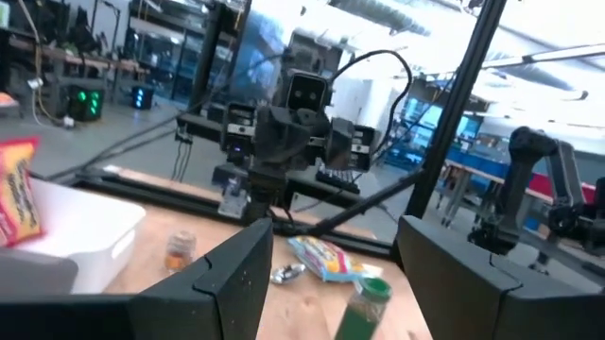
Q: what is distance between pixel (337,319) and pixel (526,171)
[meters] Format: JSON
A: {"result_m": 0.563}
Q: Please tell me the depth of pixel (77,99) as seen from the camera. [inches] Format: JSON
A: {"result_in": 152.7}
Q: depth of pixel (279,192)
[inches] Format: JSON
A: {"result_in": 27.3}
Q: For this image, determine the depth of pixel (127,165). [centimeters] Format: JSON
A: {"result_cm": 306.7}
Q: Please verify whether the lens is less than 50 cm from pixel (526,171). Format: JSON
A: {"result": false}
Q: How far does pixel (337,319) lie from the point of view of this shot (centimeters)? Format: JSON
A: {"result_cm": 46.4}
